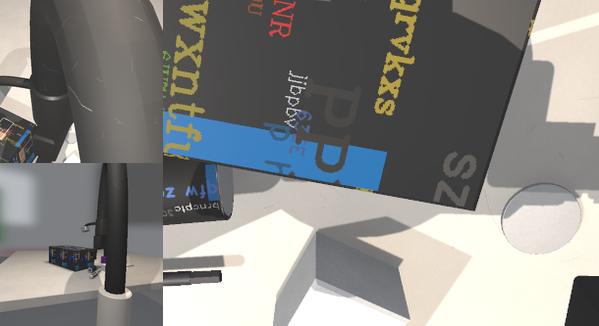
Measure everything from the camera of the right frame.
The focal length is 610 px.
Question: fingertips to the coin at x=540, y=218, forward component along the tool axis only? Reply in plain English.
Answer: In the pointing direction, the distance still to close between the jaws and the coin at x=540, y=218 is 5.6cm.

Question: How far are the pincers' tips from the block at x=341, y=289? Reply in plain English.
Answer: The distance from the fingertips to the block at x=341, y=289 is 3.2cm.

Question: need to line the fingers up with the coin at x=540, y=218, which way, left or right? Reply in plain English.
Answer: Relative to the end effector, the coin at x=540, y=218 falls on the right.

